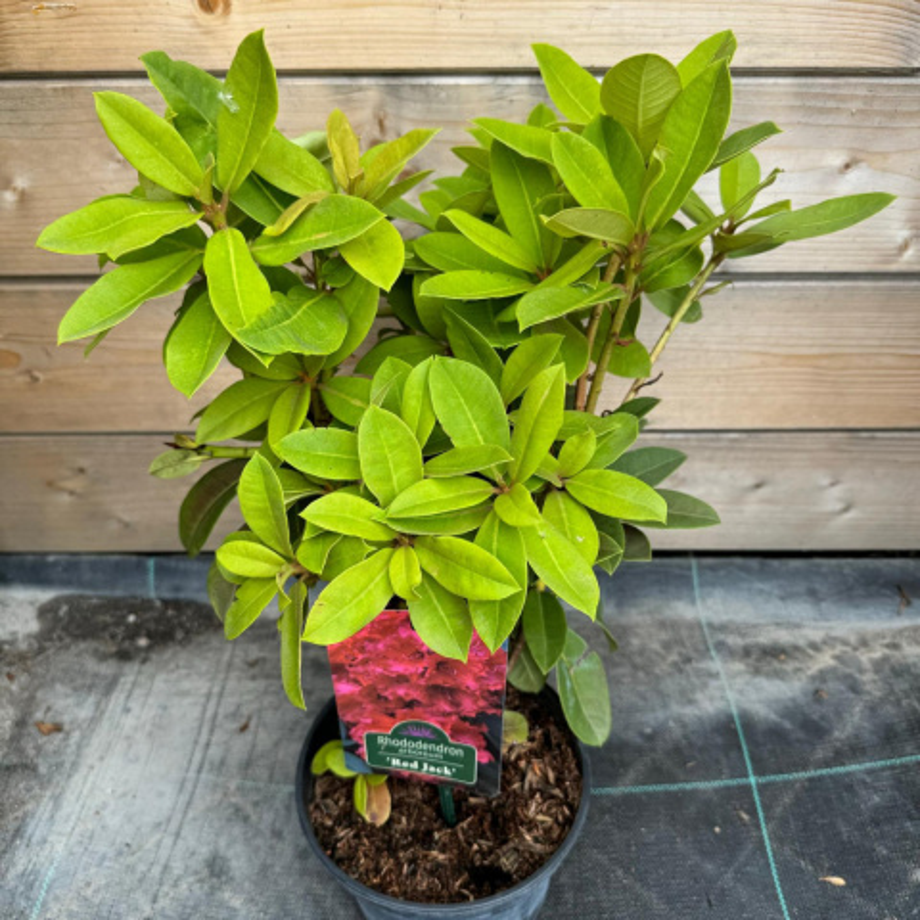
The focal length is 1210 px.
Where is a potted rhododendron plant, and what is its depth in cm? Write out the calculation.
Pixel: (430, 424)
Edges: (430, 133), (437, 915)
Size in the image = sqrt((437 - 430)^2 + (915 - 133)^2) = 782 px
Actual size: about 50.9 cm
Distance from the camera = focal length * actual size / size in the image = 1210 * 50.9 / 782 = 78.8 cm
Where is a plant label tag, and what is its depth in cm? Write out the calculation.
Pixel: (420, 706)
Edges: (330, 646), (501, 759)
Size in the image = sqrt((501 - 330)^2 + (759 - 646)^2) = 205 px
Actual size: about 15.3 cm
Distance from the camera = focal length * actual size / size in the image = 1210 * 15.3 / 205 = 90.3 cm
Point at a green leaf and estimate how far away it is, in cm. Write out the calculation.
Pixel: (690, 140)
Edges: (652, 227), (723, 64)
Size in the image = sqrt((723 - 652)^2 + (227 - 64)^2) = 178 px
Actual size: about 10.7 cm
Distance from the camera = focal length * actual size / size in the image = 1210 * 10.7 / 178 = 72.7 cm
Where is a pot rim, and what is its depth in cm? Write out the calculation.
Pixel: (434, 905)
Edges: (303, 825), (564, 855)
Size in the image = sqrt((564 - 303)^2 + (855 - 825)^2) = 263 px
Actual size: about 20.9 cm
Distance from the camera = focal length * actual size / size in the image = 1210 * 20.9 / 263 = 96.2 cm
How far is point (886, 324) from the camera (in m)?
1.25
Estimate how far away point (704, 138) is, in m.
0.72
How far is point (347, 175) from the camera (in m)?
0.77
